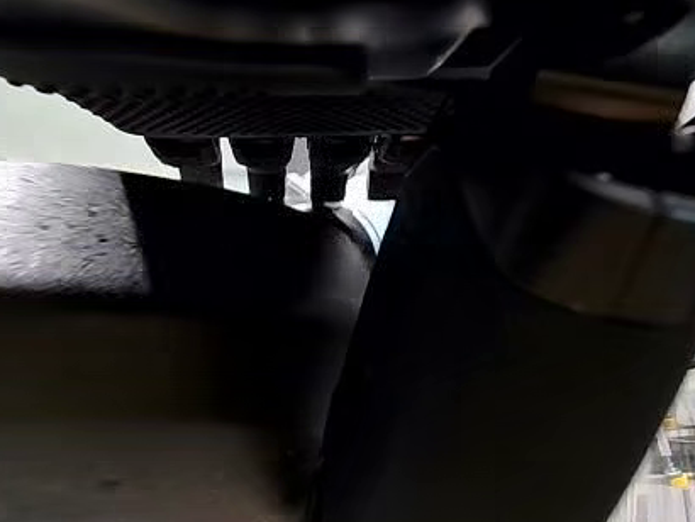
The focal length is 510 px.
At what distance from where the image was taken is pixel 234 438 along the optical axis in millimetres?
88

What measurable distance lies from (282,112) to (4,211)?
51mm

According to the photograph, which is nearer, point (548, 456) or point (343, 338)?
point (548, 456)

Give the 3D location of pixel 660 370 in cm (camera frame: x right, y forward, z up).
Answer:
(3.5, 6.3, -1.2)

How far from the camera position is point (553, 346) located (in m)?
0.058

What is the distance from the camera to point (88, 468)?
87mm

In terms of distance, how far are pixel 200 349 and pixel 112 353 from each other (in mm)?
13

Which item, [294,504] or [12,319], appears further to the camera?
[294,504]

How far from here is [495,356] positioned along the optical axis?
60mm

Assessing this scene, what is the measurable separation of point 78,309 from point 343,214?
69 millimetres

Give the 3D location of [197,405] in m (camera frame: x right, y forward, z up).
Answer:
(-0.025, 0.083, -0.024)

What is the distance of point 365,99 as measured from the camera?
0.217 feet

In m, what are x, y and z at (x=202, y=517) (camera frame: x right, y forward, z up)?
(-0.028, 0.100, -0.050)

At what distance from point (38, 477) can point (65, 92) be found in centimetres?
6.5

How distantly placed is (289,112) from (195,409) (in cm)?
5.0

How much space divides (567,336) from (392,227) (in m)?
0.023

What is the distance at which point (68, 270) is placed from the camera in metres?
0.075

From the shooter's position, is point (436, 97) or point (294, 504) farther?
point (294, 504)

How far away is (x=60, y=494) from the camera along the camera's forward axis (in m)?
0.090

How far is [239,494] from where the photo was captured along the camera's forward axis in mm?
97

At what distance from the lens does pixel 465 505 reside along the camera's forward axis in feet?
0.231
